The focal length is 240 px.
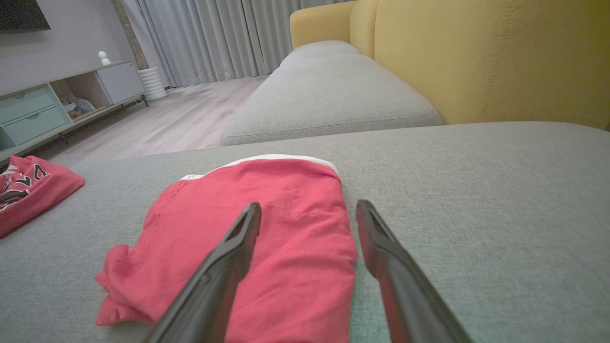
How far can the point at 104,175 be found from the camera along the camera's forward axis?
37.4 centimetres

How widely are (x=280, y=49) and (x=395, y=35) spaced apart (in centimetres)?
276.5

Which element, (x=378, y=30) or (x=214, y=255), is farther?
(x=378, y=30)

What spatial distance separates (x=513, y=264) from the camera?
15.4 cm

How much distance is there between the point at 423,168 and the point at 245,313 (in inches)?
8.84

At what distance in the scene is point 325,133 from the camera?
0.55 meters

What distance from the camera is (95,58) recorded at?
237.0 cm

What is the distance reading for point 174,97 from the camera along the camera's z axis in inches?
114.29

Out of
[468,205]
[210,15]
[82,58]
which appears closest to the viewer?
[468,205]

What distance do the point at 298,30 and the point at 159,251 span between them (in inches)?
110.83

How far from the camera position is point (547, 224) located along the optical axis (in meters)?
0.17

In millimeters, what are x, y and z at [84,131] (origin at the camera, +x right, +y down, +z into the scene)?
(-2140, -576, 2199)

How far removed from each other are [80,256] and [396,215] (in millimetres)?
294

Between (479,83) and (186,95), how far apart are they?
126.61 inches

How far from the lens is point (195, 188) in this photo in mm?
225

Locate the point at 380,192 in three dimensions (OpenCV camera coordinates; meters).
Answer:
(0.073, 0.001, 0.229)

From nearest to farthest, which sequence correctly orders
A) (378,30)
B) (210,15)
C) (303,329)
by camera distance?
(303,329), (378,30), (210,15)

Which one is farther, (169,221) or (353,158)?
(353,158)

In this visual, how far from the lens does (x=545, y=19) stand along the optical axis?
1.166ft

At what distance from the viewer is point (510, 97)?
1.420 feet

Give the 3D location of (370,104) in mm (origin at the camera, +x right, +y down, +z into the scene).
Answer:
(154, -208, 563)

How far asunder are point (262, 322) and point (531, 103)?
23.15 inches
